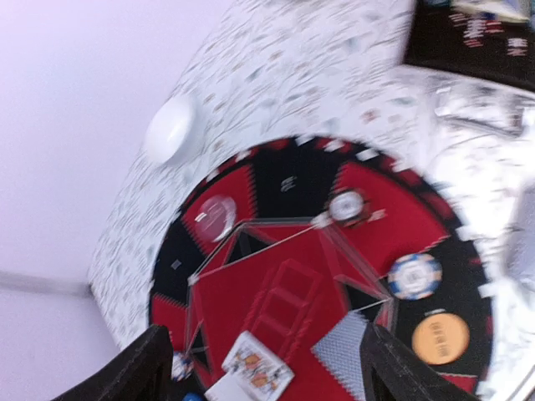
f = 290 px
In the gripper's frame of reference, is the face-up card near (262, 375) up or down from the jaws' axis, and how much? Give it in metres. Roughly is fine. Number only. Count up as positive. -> -0.23
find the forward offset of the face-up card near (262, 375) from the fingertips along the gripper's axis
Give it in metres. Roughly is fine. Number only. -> 0.11
